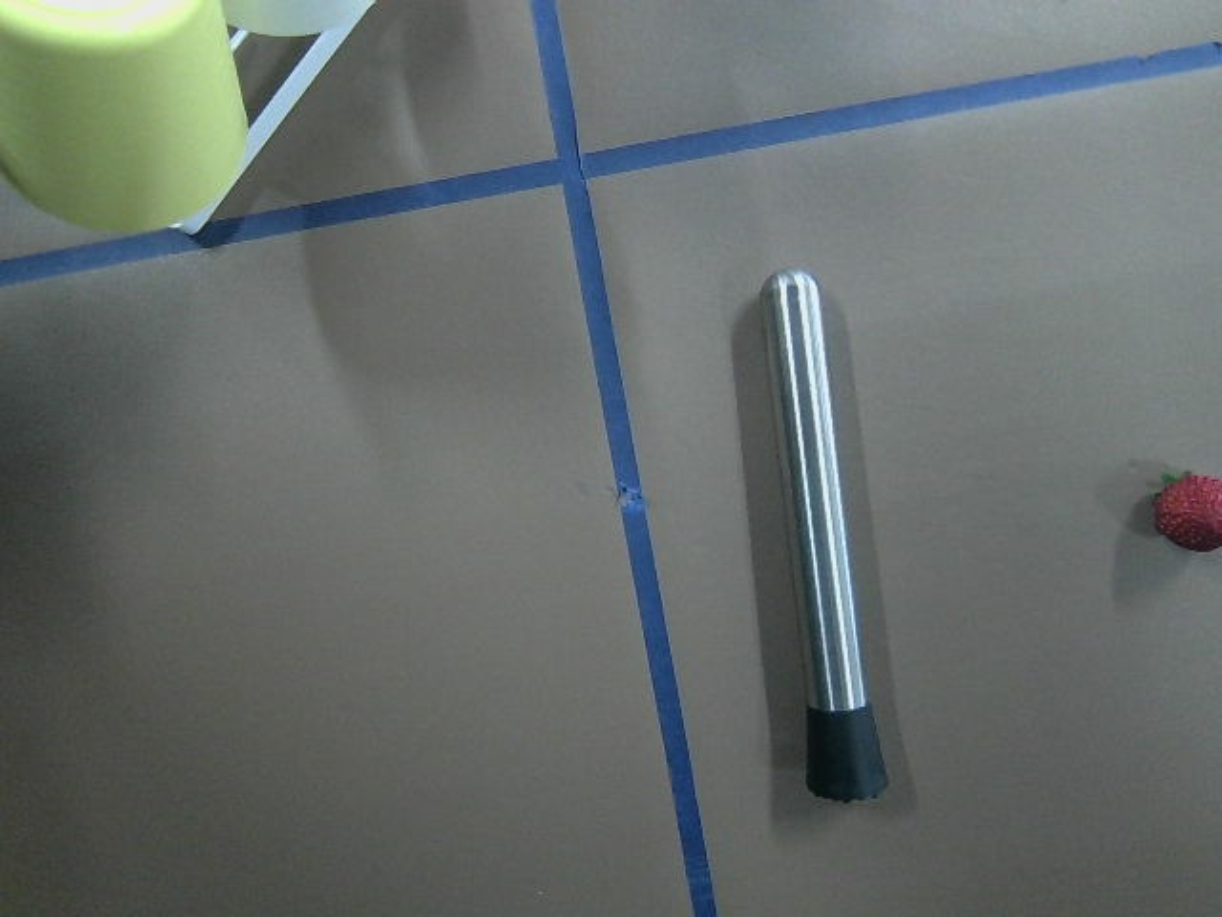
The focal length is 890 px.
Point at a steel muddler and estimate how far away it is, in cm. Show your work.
Pixel: (821, 554)
Endpoints: (800, 272), (848, 801)
Span in the image = √((848 − 800)² + (801 − 272)²) = 531 px
Actual span ≈ 20.8 cm
Depth = focal length × actual span ÷ span in the image = 890 × 20.8 ÷ 531 = 34.9 cm
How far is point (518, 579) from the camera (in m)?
0.366
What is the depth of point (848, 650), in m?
0.350
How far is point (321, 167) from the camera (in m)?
0.355
